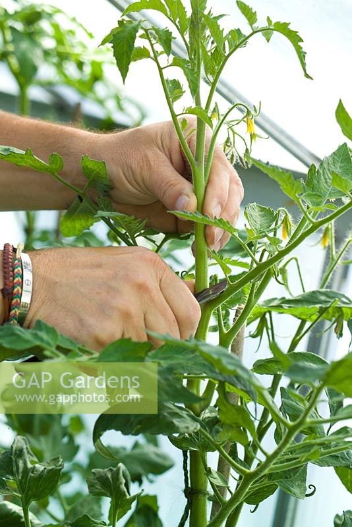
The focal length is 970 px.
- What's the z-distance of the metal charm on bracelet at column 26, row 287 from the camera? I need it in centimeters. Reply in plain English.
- That's 64.2 centimetres.
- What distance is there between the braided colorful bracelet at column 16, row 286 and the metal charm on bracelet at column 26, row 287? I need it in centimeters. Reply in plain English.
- Roughly 0.6 centimetres.
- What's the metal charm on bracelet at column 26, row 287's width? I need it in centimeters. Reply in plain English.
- roughly 0.6 centimetres
